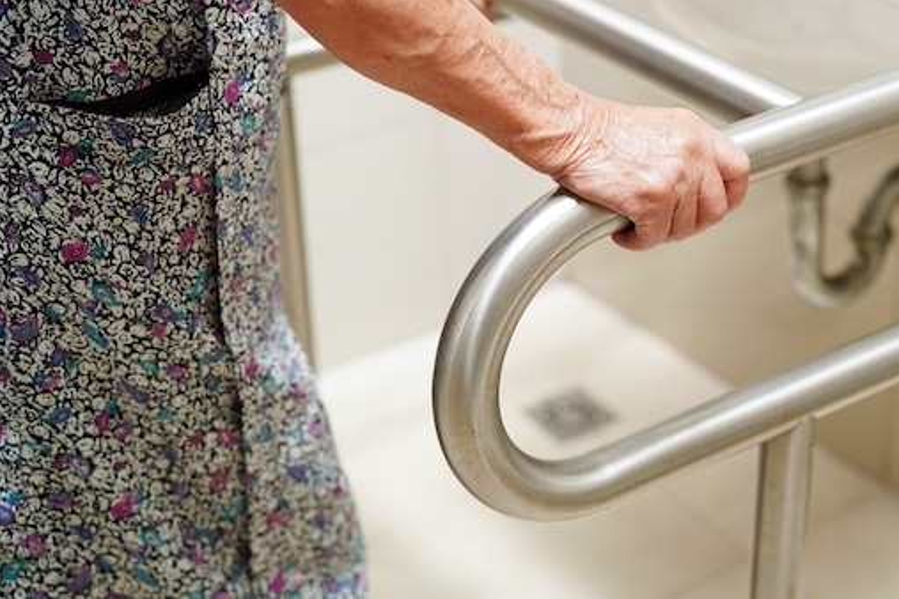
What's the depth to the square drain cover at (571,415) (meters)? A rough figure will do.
About 2.53 meters
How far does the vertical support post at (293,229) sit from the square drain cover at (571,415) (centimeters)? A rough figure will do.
About 57 centimeters
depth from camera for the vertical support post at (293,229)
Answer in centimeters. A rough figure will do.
About 204 centimeters
